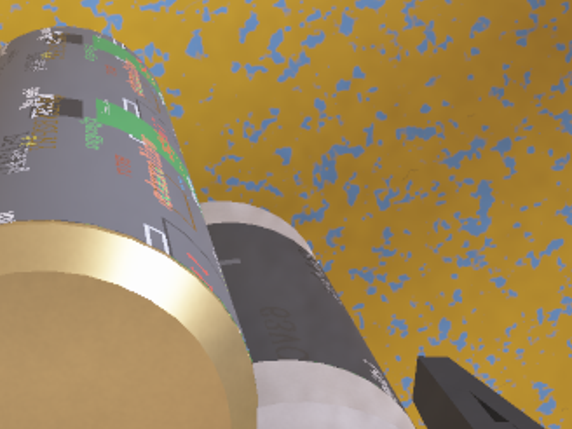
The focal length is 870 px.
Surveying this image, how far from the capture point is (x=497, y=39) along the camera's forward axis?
24.1cm

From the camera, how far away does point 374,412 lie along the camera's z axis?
162 mm

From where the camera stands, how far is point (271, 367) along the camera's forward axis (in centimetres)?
16.6

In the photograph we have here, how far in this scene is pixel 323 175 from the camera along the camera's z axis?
0.245 m

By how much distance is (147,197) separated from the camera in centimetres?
11.6

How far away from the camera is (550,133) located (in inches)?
10.01

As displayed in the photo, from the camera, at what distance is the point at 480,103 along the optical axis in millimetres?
247

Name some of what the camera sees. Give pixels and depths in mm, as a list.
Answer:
- can [47, 330]: 97 mm
- bottle [314, 426]: 155 mm
